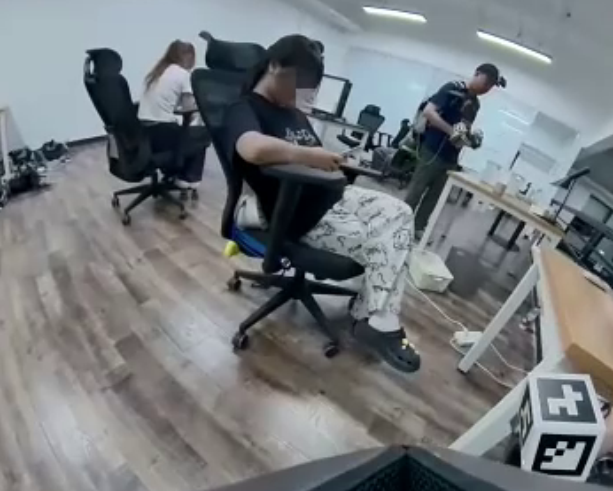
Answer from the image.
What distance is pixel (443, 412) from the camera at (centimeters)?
84 centimeters
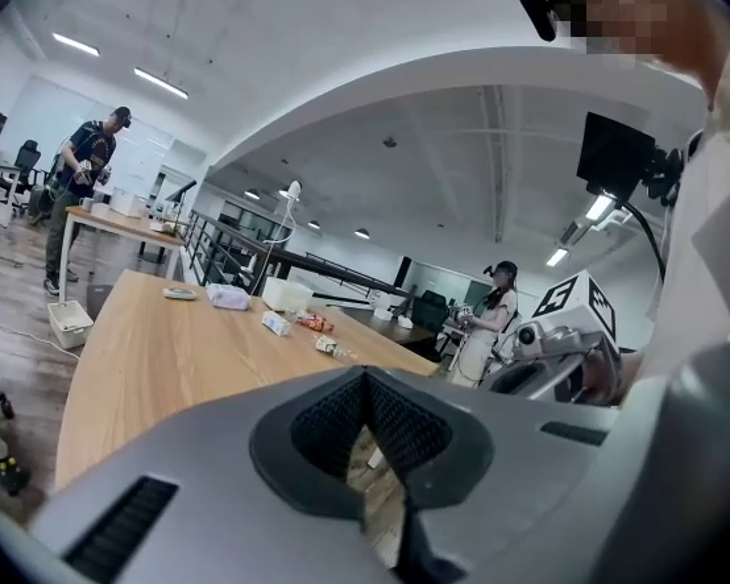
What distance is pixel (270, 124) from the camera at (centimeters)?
150 centimeters
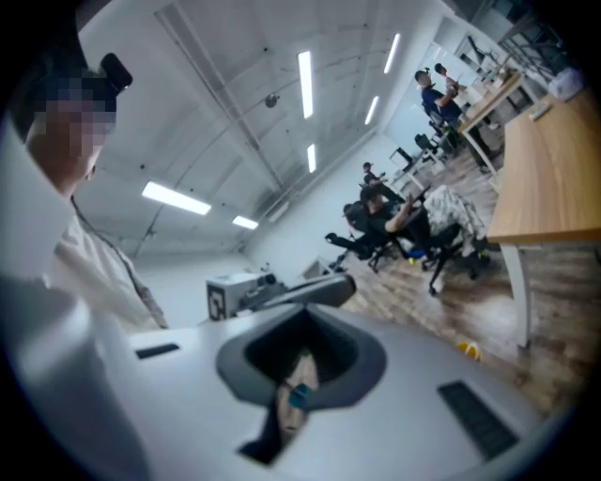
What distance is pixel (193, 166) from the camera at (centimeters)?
202 centimeters
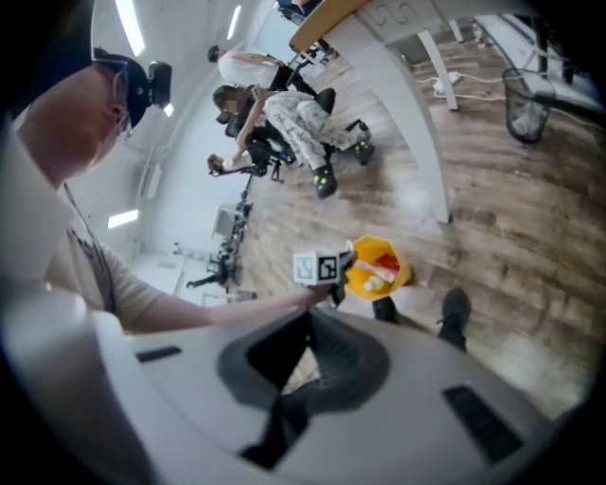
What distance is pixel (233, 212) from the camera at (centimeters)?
385 centimeters
